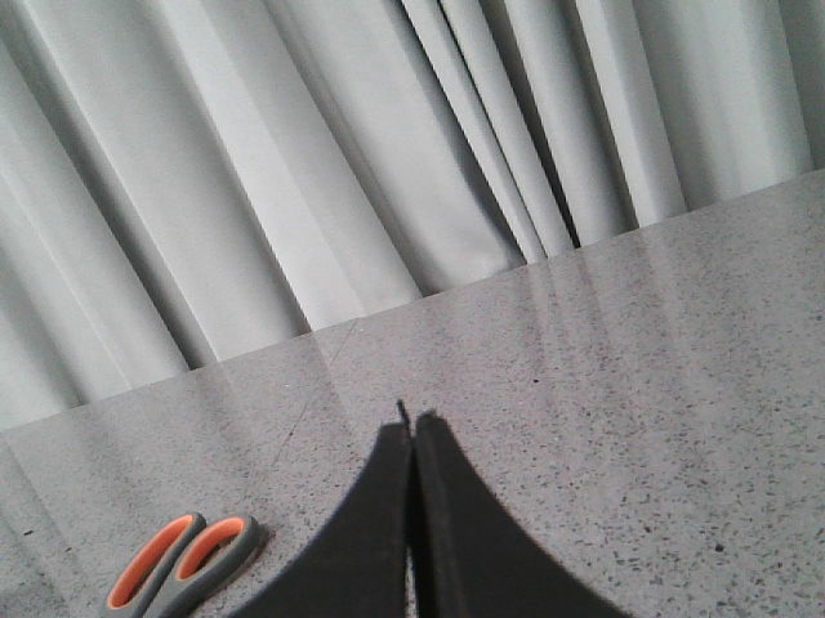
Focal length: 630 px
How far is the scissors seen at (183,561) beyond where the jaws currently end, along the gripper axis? For the fingertips to be even with the scissors seen at (183,561), the arm must advance 16.3 centimeters.
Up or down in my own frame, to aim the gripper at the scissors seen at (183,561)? To aim directly at the scissors seen at (183,561), the end effector must shift, in its own frame, down.
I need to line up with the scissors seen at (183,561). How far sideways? The off-center distance of the scissors seen at (183,561) from the gripper centerline is 11.9 centimeters left.
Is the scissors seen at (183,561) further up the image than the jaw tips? No.
